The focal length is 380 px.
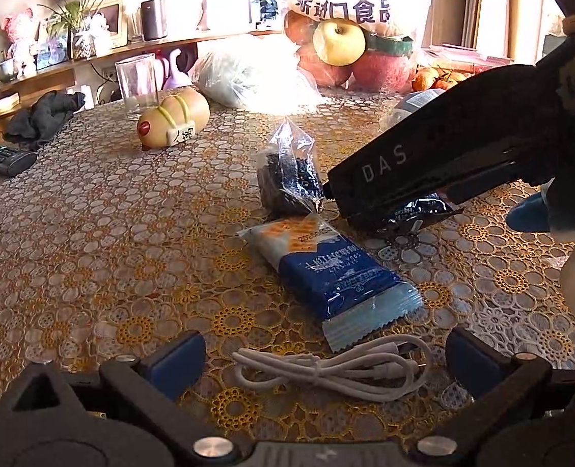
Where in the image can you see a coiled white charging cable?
(334,369)

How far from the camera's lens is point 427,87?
18.24 inches

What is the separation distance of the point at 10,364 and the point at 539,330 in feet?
0.872

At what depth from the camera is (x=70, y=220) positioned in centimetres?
26.1

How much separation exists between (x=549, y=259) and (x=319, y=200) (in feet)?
0.475

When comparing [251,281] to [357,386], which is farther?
[251,281]

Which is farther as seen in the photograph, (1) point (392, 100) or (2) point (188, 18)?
(2) point (188, 18)

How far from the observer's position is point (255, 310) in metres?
0.178

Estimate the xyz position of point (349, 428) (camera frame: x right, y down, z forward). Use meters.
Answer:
(0.021, 0.071, 0.125)

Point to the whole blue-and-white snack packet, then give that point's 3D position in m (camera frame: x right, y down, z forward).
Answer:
(329, 276), at (0.019, 0.019, 0.171)

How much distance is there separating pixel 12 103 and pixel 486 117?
208.5 centimetres

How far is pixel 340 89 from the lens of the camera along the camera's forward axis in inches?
19.57

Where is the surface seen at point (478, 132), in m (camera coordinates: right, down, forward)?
(0.052, -0.028, 0.093)

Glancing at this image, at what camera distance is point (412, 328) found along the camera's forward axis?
16.1 centimetres

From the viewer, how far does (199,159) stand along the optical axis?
0.330 metres

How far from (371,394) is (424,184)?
79 millimetres

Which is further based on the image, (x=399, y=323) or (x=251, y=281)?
(x=251, y=281)

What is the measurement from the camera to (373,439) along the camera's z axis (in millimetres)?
120

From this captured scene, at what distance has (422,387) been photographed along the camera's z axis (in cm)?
13.6
